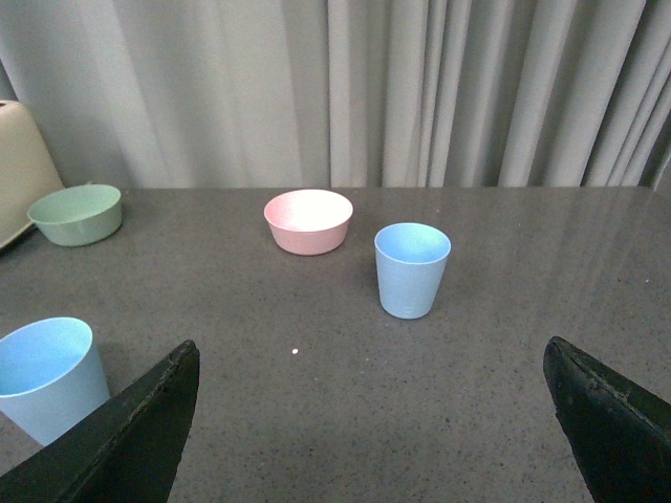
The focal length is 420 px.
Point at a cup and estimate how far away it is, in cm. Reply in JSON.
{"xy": [411, 250], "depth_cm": 47.3}
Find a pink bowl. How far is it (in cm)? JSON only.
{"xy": [308, 219], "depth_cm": 63.8}
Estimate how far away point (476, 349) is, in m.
0.420
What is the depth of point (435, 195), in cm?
74.5
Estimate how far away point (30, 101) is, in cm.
69.1
